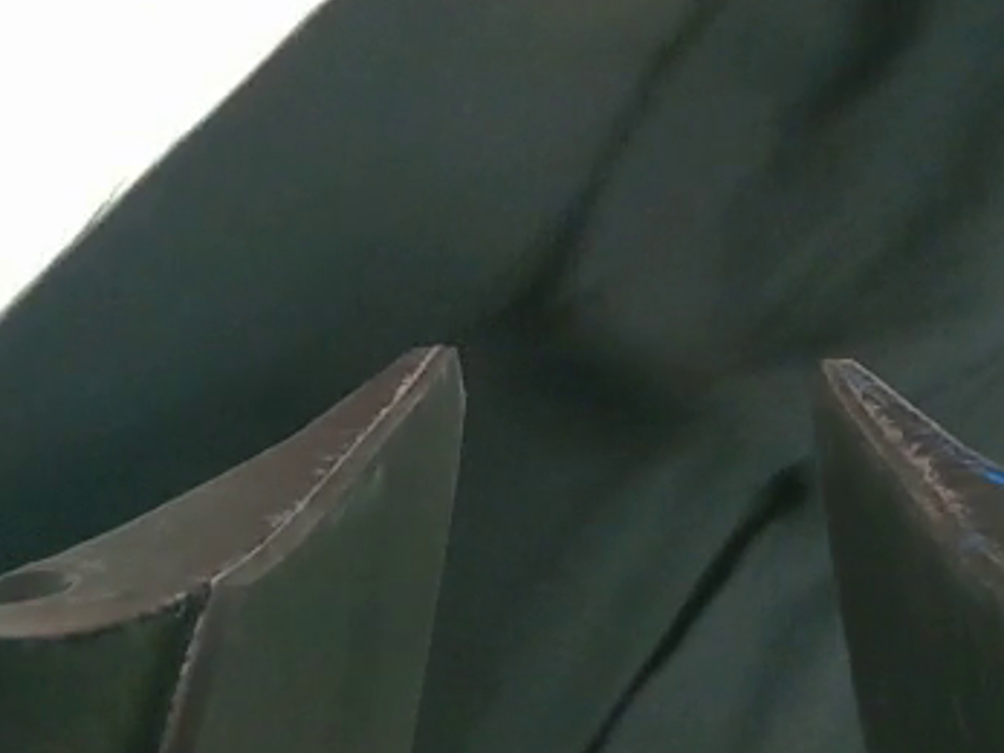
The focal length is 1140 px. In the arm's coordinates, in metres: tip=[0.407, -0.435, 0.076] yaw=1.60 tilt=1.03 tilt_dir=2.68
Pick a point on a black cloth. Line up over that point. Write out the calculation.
Black cloth: at (875, 24)
Spot straight below the gripper: (459, 350)
Error right in the image: about 0.082 m
Error up in the image: about 0.060 m
Image right, in the arm's axes = (cos(yaw), sin(yaw)) = (cos(1.60), sin(1.60)) = (-0.029, 1.000)
Image up, in the arm's axes = (-sin(yaw), cos(yaw)) = (-1.000, -0.029)
Move = error right * image right + error up * image up = 0.082 * (-0.029, 1.000) + 0.060 * (-1.000, -0.029) = (-0.062, 0.080) m
Goal = tip + move = (0.407, -0.435) + (-0.062, 0.080) = (0.345, -0.355) m
Length of the move = sqrt((-0.062)^2 + 0.080^2) = 0.101 m
Lined up before moving (within 0.02 m)? 0.101 >= 0.02, so no
